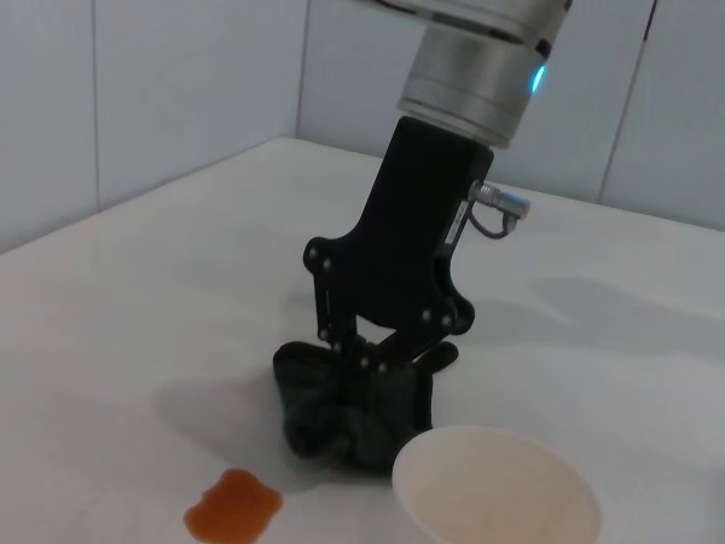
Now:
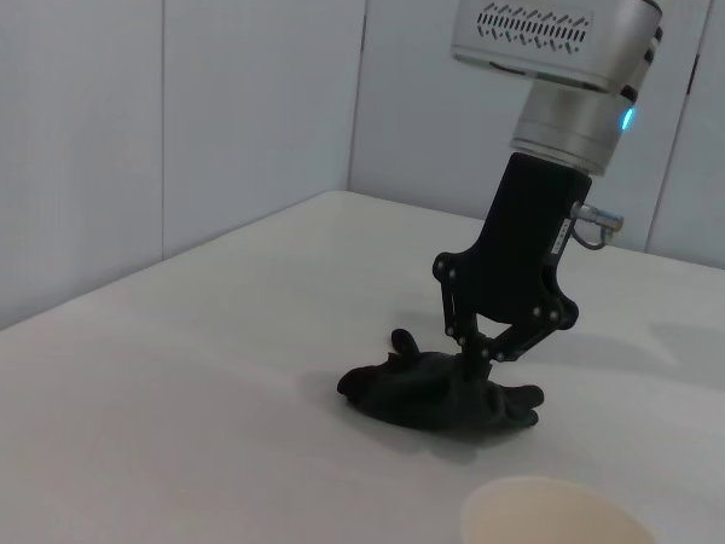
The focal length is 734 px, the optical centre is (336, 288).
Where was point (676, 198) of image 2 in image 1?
[629, 146]
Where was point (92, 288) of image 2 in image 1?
[20, 241]
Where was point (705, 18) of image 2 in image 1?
out of view
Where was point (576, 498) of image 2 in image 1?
[544, 467]
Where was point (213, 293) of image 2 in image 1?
[154, 246]
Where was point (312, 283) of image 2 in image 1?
[260, 235]
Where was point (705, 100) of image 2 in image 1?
[661, 45]
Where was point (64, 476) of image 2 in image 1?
out of view
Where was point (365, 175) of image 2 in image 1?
[314, 120]
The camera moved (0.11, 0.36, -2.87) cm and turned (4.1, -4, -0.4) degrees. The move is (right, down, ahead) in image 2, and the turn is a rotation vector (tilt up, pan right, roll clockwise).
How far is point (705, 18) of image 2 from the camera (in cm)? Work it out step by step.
Same point in image 1: out of view, so can't triangulate
Depth by eye: about 79.1 cm
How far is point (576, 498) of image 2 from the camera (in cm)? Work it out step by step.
Same point in image 1: (544, 467)
Lens distortion: small
Corrected for the turn = (544, 467) rotated by (-4.1, 4, 0.4) degrees = (604, 530)
Parallax in y = 530 - 498 = 32 px
Pixels from centre = 530 - 288 = 242 px
Depth = (focal length * move down - pixels from centre * move ahead) / parallax = (734 * 0.36 - 242 * (-2.87)) / 32 = (264.24 - (-694.54)) / 32 = 958.78 / 32 = 30.0 cm
